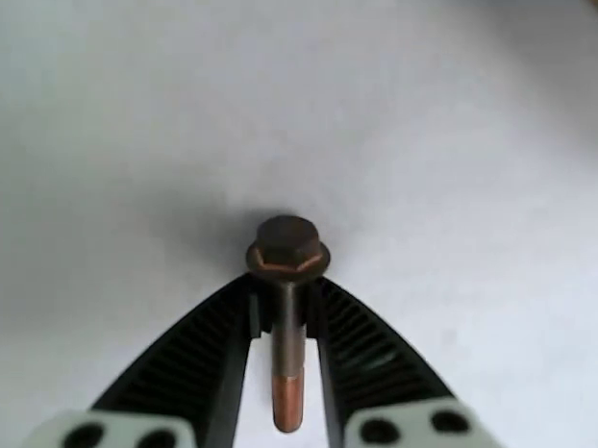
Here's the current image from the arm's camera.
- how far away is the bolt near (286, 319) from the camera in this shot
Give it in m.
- About 0.12 meters.
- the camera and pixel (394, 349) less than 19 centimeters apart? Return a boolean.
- true
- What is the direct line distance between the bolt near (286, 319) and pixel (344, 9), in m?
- The distance is about 0.08 meters.
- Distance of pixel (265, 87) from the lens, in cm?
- The depth is 12 centimeters.
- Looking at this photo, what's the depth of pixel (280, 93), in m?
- 0.12 meters.
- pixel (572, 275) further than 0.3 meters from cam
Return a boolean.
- false
